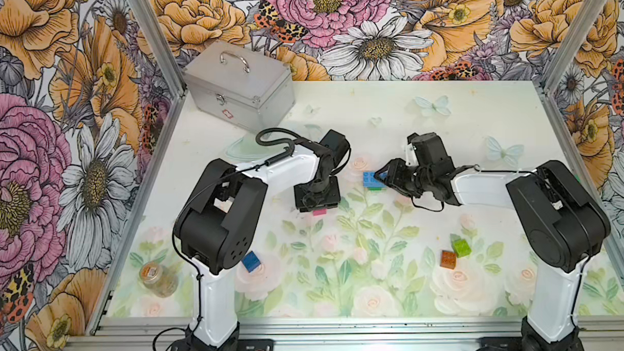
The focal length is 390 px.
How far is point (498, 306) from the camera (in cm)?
82.5
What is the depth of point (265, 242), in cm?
91.1
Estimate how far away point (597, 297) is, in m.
0.833
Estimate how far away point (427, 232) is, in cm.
93.2
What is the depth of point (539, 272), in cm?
60.1
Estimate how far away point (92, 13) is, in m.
0.859
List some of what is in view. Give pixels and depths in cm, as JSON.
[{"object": "lime green lego brick", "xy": [461, 247], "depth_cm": 89.0}, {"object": "orange lego brick", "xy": [448, 260], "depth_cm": 86.9}, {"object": "silver metal case", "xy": [238, 85], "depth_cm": 102.8}, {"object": "small glass jar", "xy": [162, 281], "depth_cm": 80.8}]
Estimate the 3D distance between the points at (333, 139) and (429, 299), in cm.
40.0
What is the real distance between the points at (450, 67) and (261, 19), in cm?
59.8
